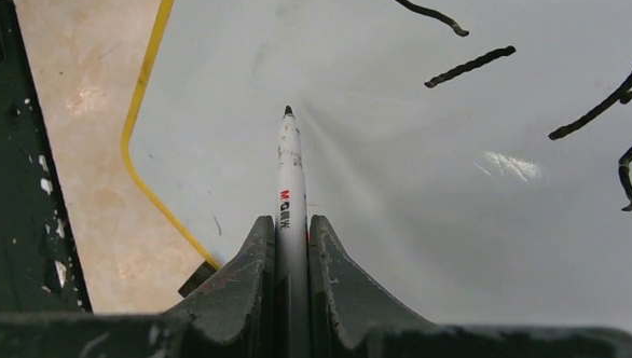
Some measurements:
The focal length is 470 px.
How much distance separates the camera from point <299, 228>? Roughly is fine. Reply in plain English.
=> From where the picture was taken, point <299, 228> is about 5 in away.
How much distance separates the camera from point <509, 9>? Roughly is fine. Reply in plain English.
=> From where the picture was taken, point <509, 9> is about 5 in away.
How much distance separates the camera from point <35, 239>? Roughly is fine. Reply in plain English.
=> From where the picture was taken, point <35, 239> is about 12 in away.
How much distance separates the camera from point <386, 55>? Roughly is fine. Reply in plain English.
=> From where the picture was taken, point <386, 55> is about 6 in away.
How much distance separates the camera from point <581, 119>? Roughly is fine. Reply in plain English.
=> From where the picture was taken, point <581, 119> is about 5 in away.
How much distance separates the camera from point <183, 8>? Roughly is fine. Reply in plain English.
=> From where the picture was taken, point <183, 8> is about 8 in away.
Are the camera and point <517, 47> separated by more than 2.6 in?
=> Yep
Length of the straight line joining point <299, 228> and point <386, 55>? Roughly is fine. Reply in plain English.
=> The direct distance between point <299, 228> and point <386, 55> works out to 3 in.
